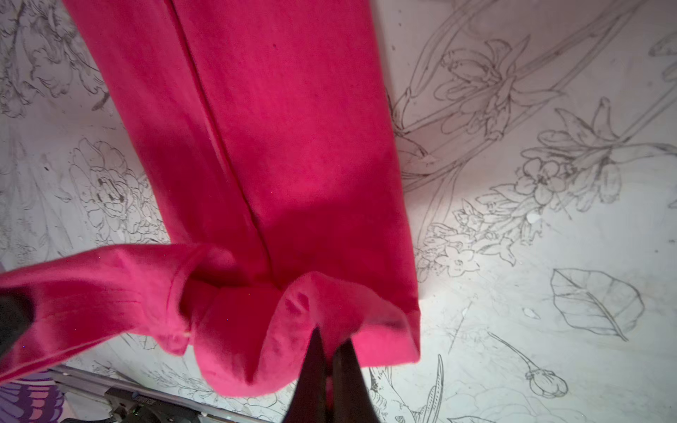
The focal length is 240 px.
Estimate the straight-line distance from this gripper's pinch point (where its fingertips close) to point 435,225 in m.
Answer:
0.086

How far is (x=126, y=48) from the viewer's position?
0.154 meters

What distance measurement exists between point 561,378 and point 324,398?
0.550 feet

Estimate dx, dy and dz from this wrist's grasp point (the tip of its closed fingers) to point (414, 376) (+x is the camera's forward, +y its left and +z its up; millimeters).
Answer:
(84, -60, -68)

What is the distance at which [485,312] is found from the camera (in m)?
0.146

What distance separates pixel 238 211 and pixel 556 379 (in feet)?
0.733

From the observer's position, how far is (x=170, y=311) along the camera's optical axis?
0.128 metres

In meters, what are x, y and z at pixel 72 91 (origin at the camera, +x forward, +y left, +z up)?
(0.212, 0.233, 0.097)

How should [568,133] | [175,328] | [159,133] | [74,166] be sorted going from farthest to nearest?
[74,166] > [159,133] > [175,328] > [568,133]

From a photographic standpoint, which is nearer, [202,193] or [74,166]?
[202,193]

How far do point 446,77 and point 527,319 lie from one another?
0.448 ft

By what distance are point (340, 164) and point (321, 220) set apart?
3.5 centimetres

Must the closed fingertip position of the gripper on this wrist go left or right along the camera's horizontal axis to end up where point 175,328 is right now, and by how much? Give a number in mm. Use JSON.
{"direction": "left", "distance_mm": 88}

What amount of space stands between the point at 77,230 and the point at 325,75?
347 millimetres

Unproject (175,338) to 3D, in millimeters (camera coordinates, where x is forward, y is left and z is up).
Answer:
(137, 91, -71)

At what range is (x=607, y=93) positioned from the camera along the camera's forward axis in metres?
0.101

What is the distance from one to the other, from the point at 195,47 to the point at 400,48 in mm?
115

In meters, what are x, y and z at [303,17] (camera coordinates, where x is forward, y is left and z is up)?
(0.120, 0.015, 0.090)

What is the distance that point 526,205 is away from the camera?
12.2 cm

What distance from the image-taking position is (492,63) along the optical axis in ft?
0.362

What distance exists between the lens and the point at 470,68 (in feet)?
0.373

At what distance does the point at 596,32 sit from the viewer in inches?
3.81

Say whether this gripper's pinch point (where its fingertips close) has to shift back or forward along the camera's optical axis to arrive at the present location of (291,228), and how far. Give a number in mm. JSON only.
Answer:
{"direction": "forward", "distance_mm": 59}

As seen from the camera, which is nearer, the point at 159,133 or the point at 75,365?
the point at 159,133

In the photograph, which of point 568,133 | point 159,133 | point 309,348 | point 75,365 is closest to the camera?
point 309,348

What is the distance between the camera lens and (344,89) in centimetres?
12.3

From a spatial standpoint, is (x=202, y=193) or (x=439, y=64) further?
(x=202, y=193)
